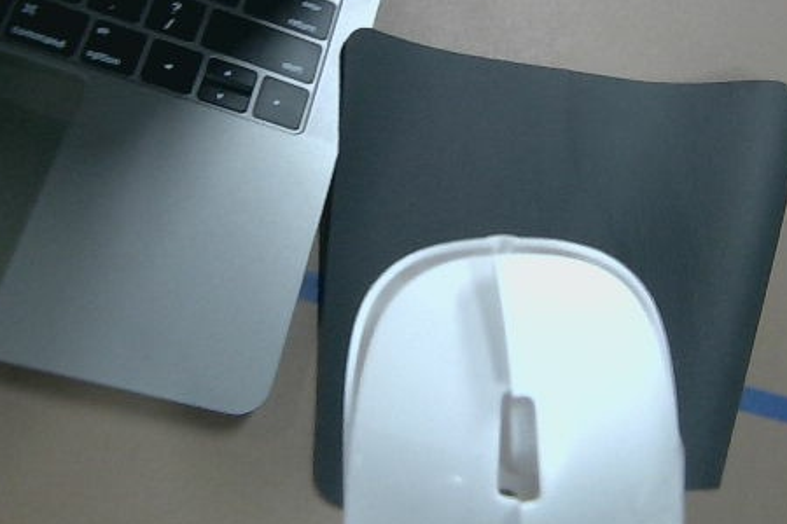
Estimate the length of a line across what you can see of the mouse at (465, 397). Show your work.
Real span ≈ 5.9 cm
Edge pixels: (345, 397), (675, 397)
Span in pixels = 675 − 345 = 330 px
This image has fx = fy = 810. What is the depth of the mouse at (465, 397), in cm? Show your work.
Depth = focal length × real span / span in pixels = 810 × 5.9 / 330 = 14.5 cm
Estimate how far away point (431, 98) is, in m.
0.31
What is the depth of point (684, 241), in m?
0.32
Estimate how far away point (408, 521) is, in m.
0.13
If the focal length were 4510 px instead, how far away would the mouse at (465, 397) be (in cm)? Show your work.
Depth = focal length × real span / span in pixels = 4510 × 5.9 / 330 = 80.6 cm
